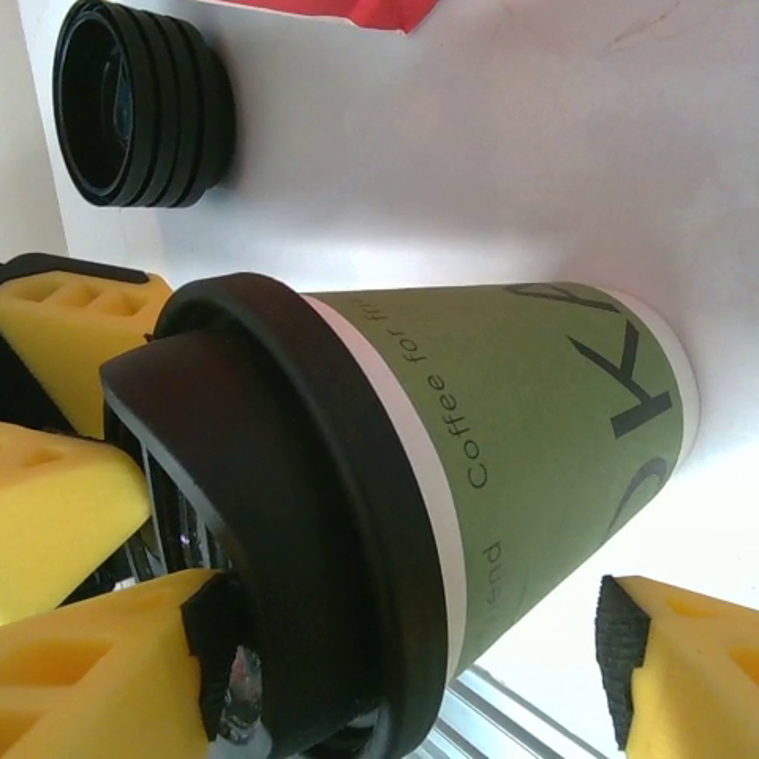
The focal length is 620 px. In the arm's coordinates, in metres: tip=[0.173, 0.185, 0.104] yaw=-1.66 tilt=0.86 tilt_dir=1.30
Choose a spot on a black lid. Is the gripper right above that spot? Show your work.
Black lid: at (260, 430)
Spot straight below the gripper: (418, 601)
Gap right in the picture: about -0.015 m
Gap up in the picture: about 0.028 m
Picture right, in the arm's axes = (cos(yaw), sin(yaw)) = (cos(-1.66), sin(-1.66)) = (-0.089, -0.996)
Picture up, in the arm's axes = (-sin(yaw), cos(yaw)) = (0.996, -0.089)
Move = gap right * picture right + gap up * picture up = -0.015 * (-0.089, -0.996) + 0.028 * (0.996, -0.089) = (0.029, 0.012) m
Goal = tip + move = (0.173, 0.185) + (0.029, 0.012) = (0.202, 0.197) m
Distance to move = sqrt(0.029^2 + 0.012^2) = 0.031 m
Lined up (within 0.02 m)? 0.031 >= 0.02, so no
